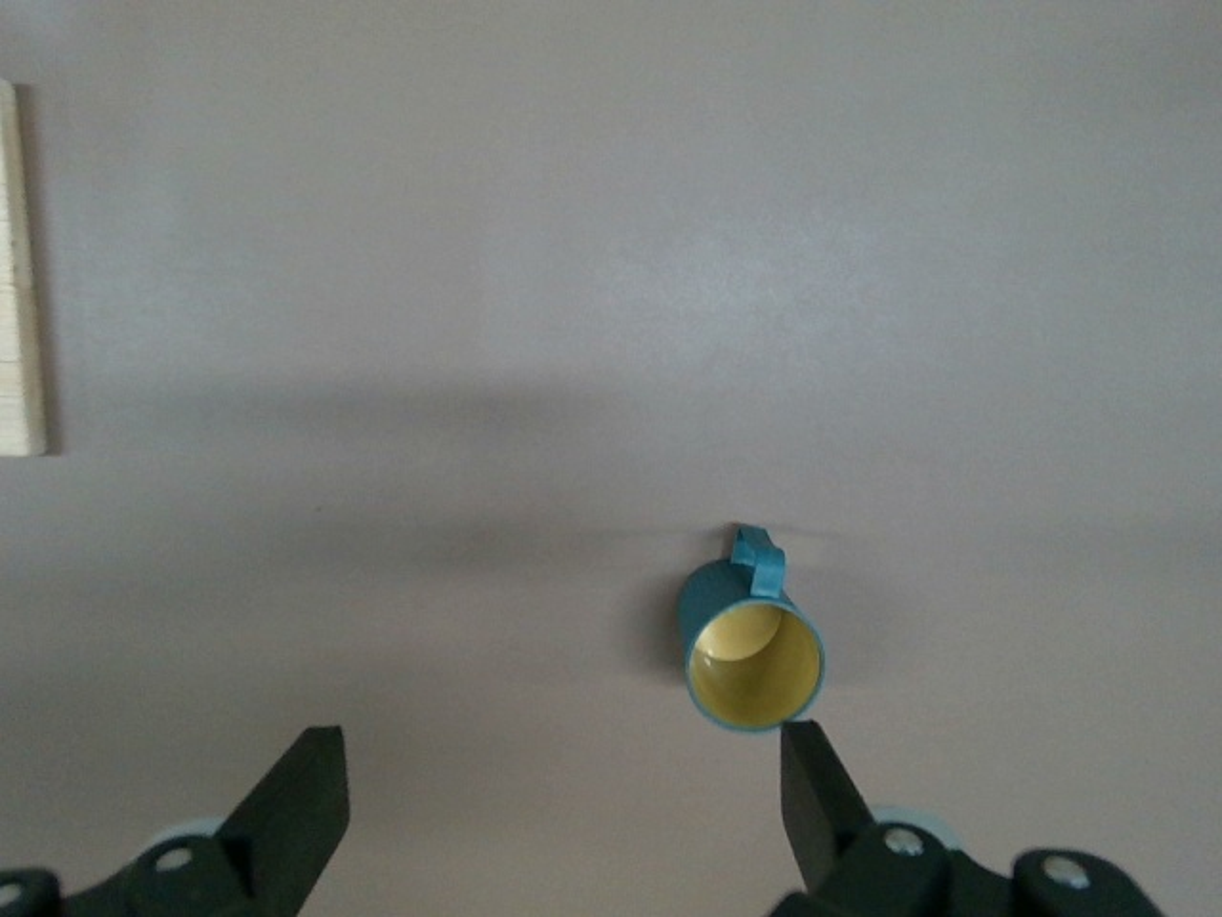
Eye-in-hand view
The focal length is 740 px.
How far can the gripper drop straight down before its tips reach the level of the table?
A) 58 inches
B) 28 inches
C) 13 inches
C) 13 inches

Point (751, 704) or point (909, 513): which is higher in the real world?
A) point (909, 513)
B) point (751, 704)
B) point (751, 704)

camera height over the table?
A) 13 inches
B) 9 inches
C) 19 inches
C) 19 inches

